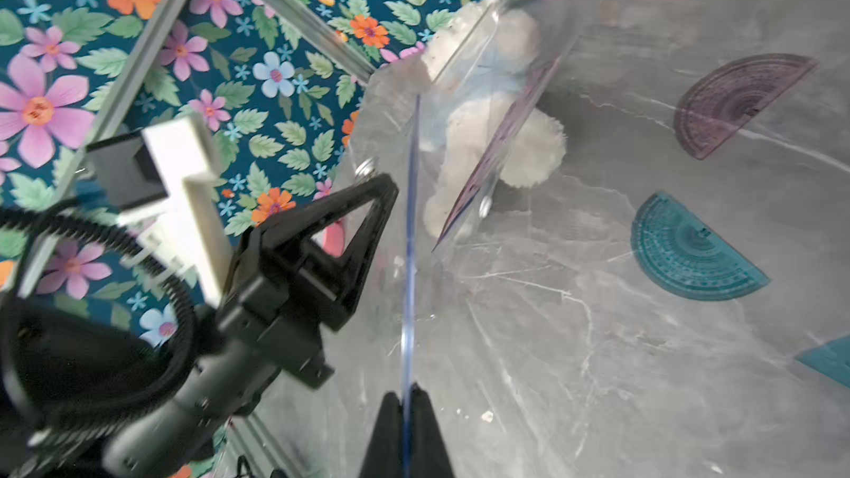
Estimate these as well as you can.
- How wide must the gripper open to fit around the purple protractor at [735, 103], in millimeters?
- 53 millimeters
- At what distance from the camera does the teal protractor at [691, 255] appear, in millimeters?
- 290 millimeters
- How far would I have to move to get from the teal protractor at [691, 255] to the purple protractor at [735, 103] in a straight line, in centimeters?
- 13.2 centimeters
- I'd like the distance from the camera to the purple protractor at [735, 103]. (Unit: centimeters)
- 30.5 centimeters
